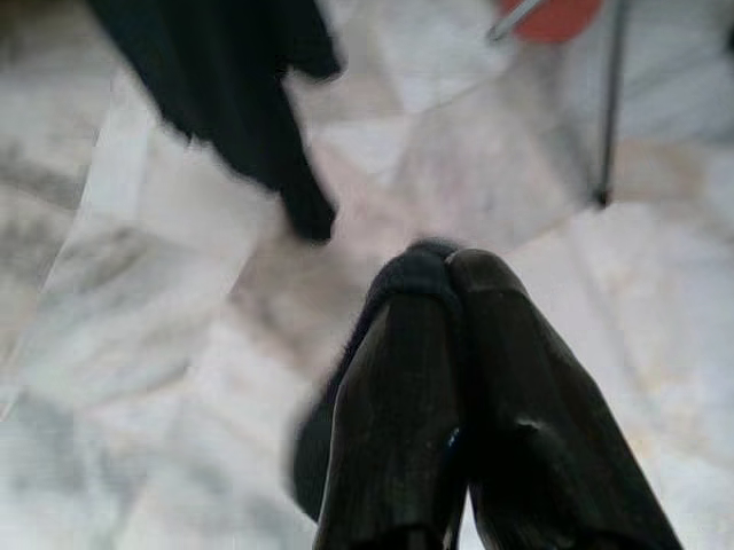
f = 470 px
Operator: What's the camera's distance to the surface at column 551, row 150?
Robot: 0.831m
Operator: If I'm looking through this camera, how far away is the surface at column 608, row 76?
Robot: 0.671m
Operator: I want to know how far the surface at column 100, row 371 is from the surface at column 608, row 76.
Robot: 0.913m
